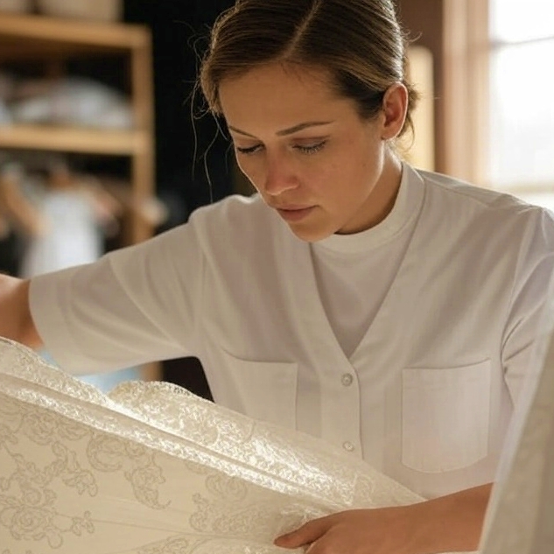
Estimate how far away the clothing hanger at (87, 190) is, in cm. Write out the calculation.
Endpoints: (52, 165), (117, 221)
Physical size ~ 28.5 cm
Size in the image = sqrt((117 - 52)**2 + (221 - 165)**2) = 86 px
Focal length ~ 1180 px
Depth = focal length * physical size / size in the image = 1180 * 28.5 / 86 = 391.0 cm
